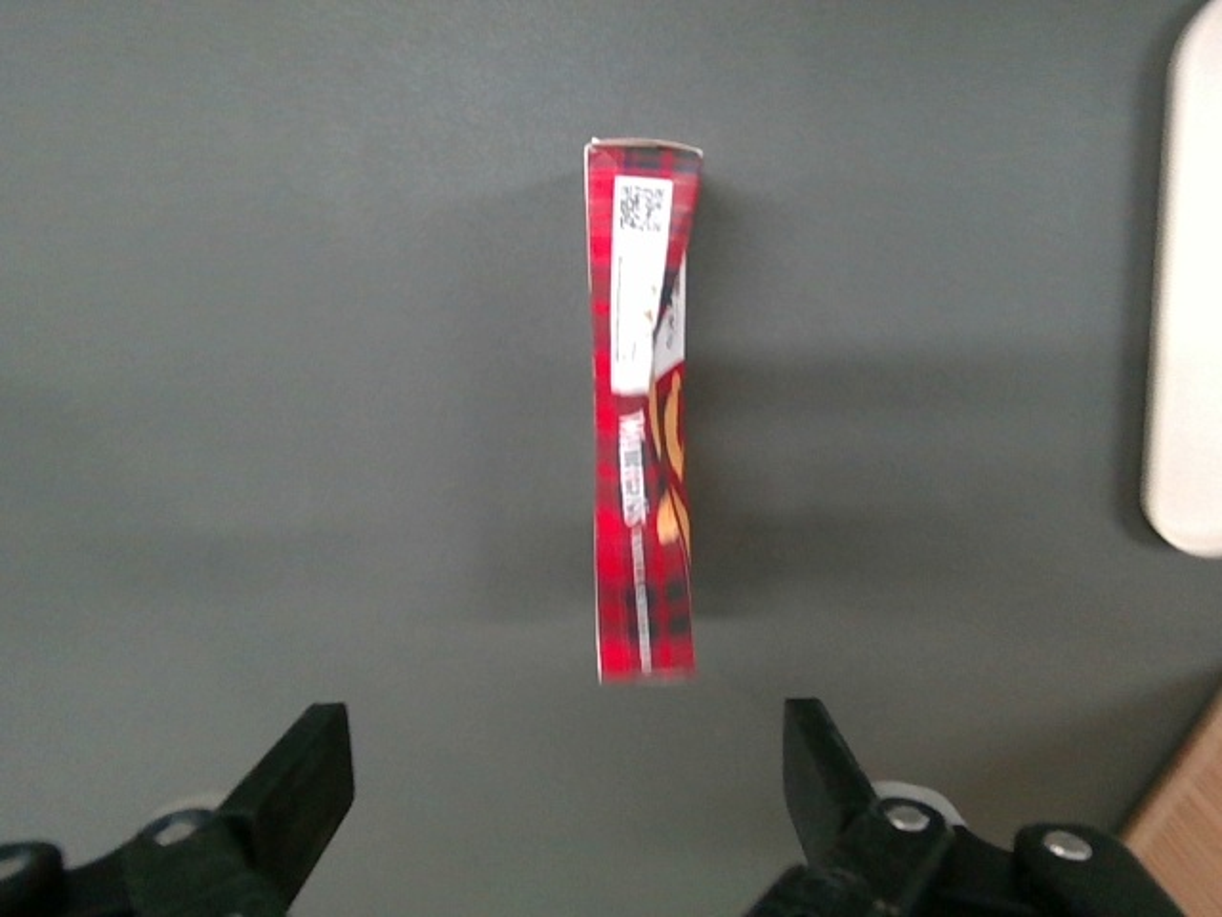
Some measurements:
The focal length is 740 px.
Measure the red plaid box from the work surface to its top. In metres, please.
It stands 0.105 m high.
